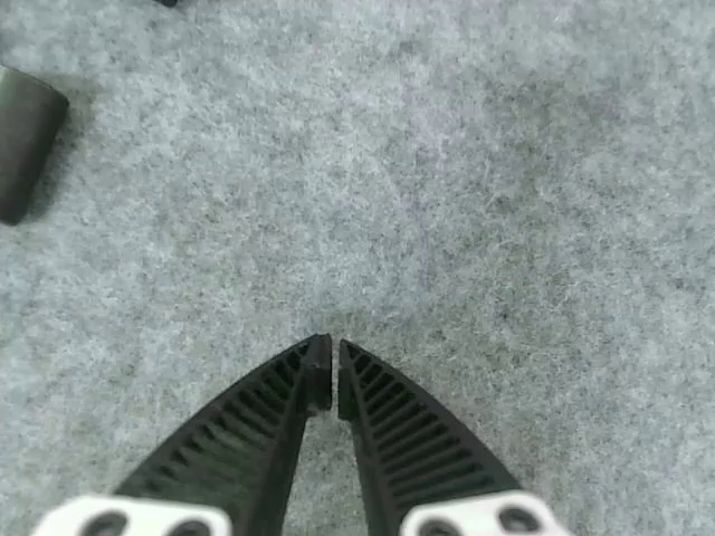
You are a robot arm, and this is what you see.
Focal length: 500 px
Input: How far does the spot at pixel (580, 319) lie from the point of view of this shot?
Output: Approximately 149 mm.
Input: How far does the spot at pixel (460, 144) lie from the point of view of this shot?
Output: Approximately 147 mm.
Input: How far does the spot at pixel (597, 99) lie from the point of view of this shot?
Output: Approximately 155 mm.
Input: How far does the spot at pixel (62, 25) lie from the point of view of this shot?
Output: Approximately 131 mm.
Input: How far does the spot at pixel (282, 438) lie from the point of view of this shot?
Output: Approximately 91 mm.
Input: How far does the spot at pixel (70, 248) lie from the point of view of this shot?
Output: Approximately 128 mm.
